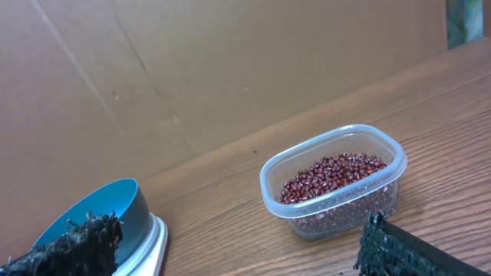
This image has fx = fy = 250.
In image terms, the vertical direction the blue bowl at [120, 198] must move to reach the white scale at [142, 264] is down.
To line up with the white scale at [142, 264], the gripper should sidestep left.
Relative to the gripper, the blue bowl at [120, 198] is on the left.
